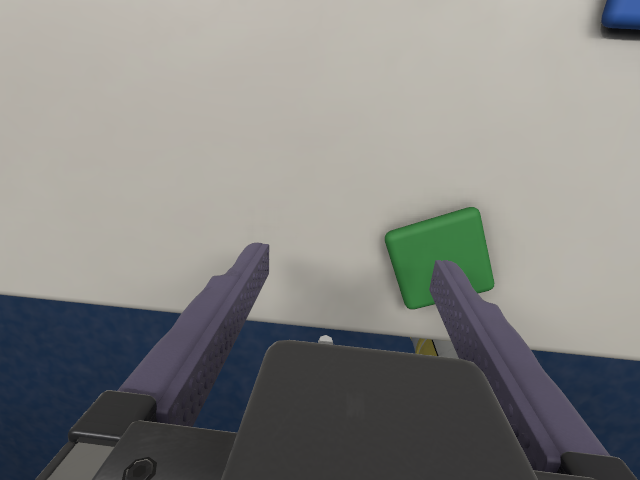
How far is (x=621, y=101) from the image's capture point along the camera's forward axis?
0.168 m

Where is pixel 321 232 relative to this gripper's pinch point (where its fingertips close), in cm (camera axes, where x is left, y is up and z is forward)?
(1.4, 1.8, 3.8)

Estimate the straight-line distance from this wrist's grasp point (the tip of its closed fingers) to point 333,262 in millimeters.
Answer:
46

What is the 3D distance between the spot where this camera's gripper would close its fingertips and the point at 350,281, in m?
0.051

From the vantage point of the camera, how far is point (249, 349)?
3.898 ft

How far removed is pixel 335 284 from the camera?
218mm

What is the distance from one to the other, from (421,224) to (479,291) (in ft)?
0.183

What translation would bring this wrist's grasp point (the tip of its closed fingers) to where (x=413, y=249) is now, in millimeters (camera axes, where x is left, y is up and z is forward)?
(-39, 8, 27)

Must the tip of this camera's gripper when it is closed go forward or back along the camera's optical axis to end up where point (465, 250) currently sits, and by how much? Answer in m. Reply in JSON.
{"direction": "forward", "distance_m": 0.025}

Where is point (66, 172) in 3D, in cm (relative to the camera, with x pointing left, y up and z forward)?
(15.5, 4.1, 20.5)

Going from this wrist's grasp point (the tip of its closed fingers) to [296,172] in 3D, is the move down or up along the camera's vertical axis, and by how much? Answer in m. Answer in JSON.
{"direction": "up", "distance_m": 0.052}

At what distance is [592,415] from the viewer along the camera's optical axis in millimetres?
1171

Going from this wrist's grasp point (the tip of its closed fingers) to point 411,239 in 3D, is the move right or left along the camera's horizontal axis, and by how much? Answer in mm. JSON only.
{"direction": "right", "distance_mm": 38}

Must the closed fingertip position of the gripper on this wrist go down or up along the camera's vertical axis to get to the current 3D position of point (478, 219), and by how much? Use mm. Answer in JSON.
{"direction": "up", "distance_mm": 25}

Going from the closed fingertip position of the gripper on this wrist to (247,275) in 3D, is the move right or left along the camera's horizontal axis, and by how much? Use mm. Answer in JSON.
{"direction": "left", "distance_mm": 44}

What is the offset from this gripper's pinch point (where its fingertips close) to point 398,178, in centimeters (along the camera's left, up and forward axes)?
(-3.0, 4.8, 2.3)

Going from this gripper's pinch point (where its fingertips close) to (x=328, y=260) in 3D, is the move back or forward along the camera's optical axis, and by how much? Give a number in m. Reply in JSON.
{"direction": "forward", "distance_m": 0.045}

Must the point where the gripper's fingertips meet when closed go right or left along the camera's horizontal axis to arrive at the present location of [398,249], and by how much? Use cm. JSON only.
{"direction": "right", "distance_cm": 3.1}

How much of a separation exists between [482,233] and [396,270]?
0.171ft

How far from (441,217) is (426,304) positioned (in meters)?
0.056
